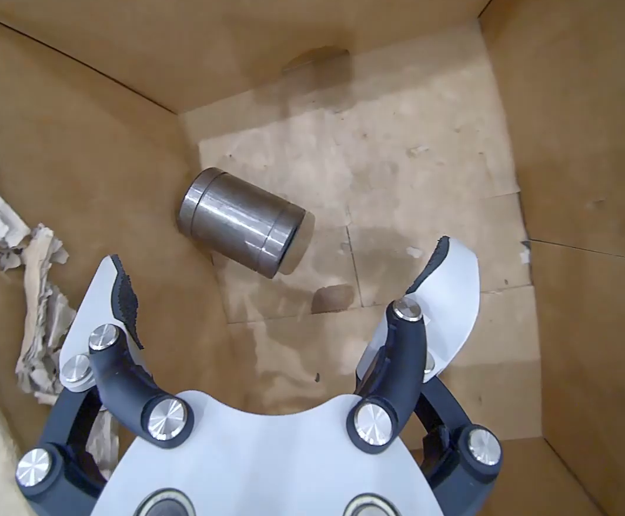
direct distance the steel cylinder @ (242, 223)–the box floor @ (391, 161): 10.9cm.
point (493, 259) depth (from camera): 19.7cm.
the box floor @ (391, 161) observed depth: 19.3cm.
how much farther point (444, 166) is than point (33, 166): 9.7cm.
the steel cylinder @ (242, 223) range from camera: 16.5cm.
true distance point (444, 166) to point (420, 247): 5.6cm.
